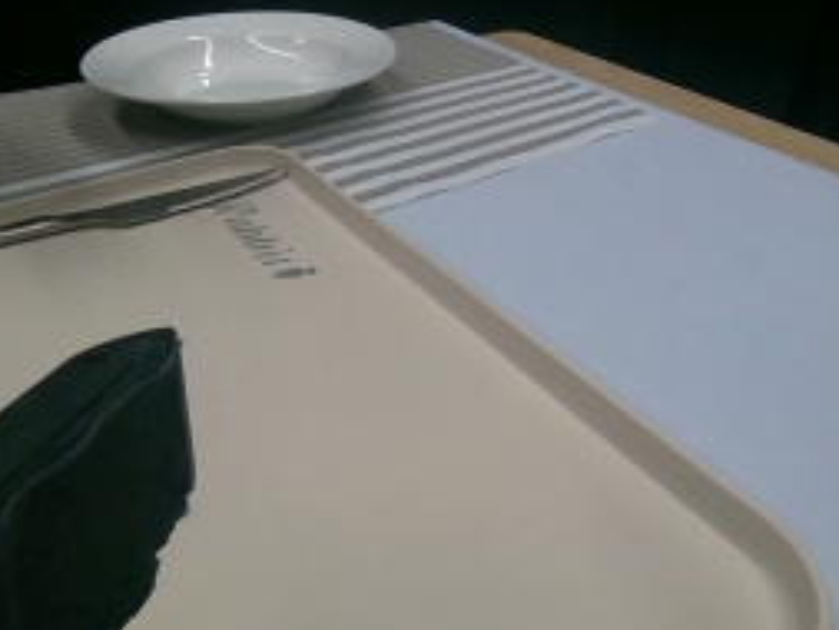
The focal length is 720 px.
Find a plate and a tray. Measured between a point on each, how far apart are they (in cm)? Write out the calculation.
Plate: pixel (240, 67), depth ≈ 54.8 cm
Tray: pixel (452, 538), depth ≈ 21.9 cm
Gap in the image plane ≈ 30.1 cm
Depth gap = 54.8 − 21.9 = 32.9 cm
Straight-line distance = √(gap in the image plane² + depth gap²) = √(30.1² + 32.9²) = 44.6 cm
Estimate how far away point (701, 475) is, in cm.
22.4
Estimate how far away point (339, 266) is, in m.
0.340
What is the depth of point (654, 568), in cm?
21.0
